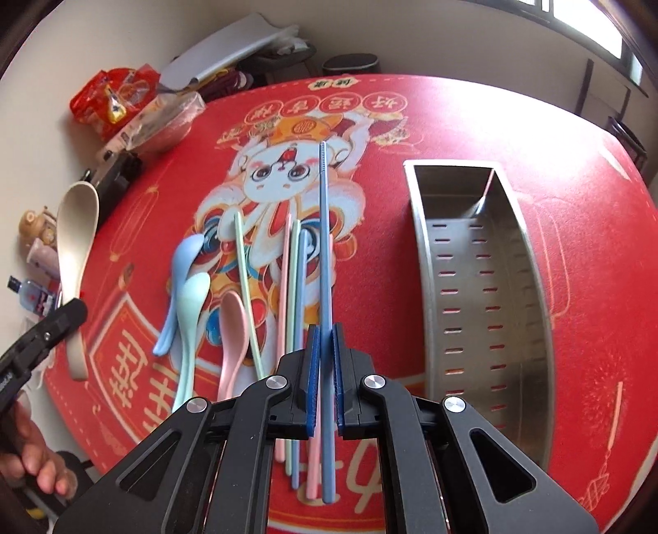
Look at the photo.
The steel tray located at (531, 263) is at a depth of 140 millimeters.
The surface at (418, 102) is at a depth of 313 millimeters.
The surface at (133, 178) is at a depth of 419 millimeters.
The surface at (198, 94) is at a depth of 396 millimeters.
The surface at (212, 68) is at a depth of 545 millimeters.
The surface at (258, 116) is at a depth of 384 millimeters.
